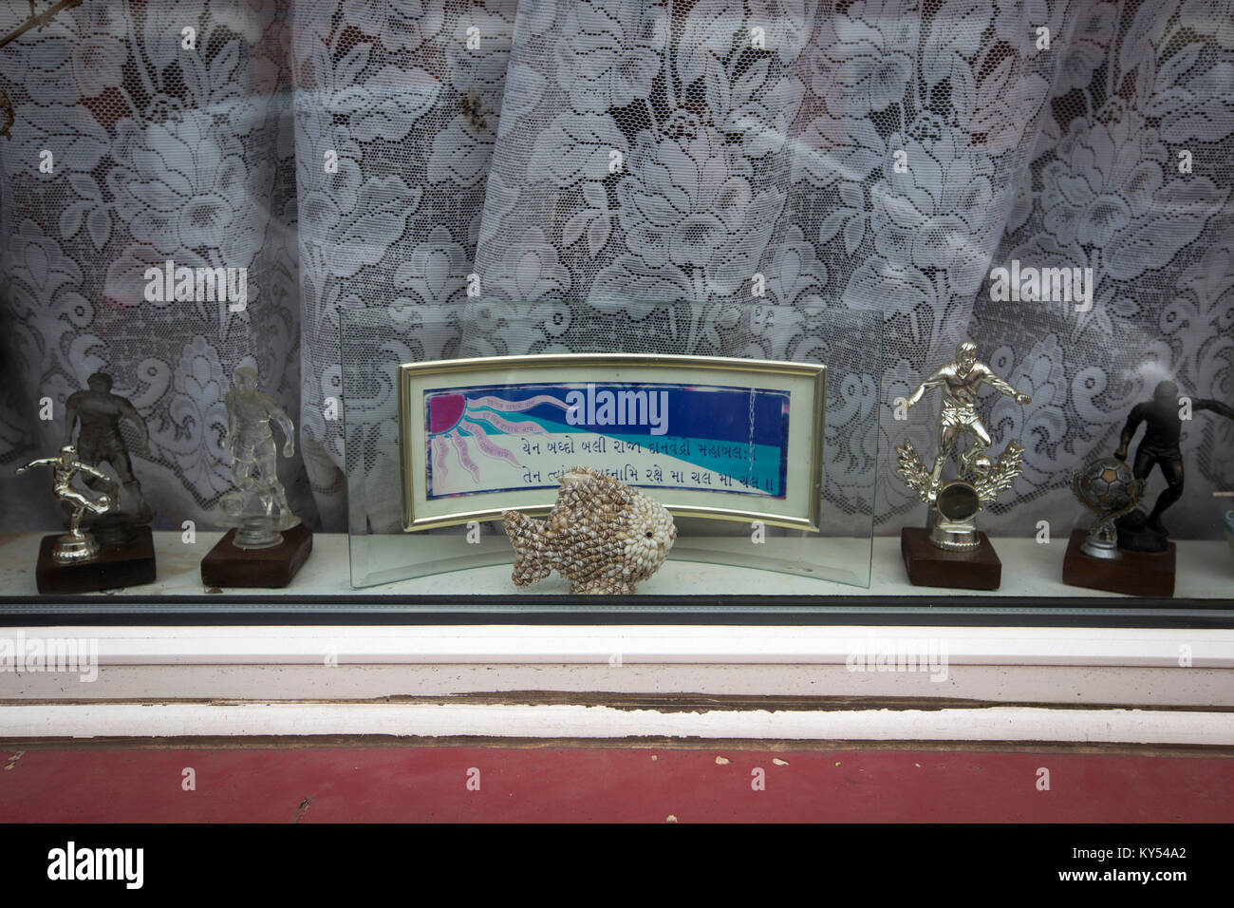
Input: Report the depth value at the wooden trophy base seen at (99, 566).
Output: 81.2 centimetres
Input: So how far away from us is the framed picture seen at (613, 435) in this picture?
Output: 83.8 centimetres
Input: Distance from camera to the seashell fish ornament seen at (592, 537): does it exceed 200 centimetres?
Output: no
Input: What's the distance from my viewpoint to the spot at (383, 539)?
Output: 83.9 centimetres
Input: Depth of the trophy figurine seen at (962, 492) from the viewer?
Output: 83.0 centimetres
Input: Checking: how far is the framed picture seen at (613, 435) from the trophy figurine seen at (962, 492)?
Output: 21.7 centimetres
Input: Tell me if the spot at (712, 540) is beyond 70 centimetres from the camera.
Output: yes
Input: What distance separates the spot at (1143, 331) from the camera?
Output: 86.3 centimetres
